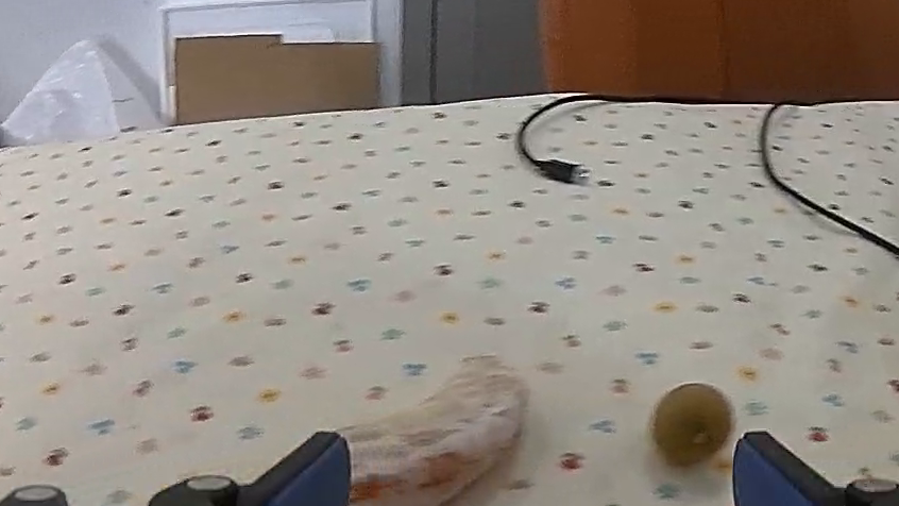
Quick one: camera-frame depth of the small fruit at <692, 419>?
roughly 24.9 centimetres
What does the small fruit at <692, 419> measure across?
roughly 2.7 centimetres
